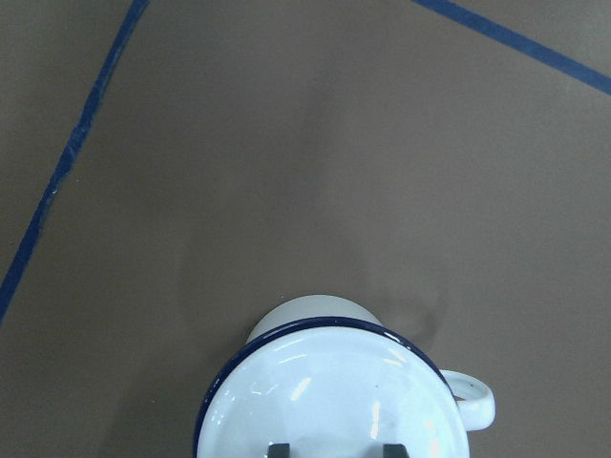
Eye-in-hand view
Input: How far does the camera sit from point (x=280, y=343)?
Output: 17.2 cm
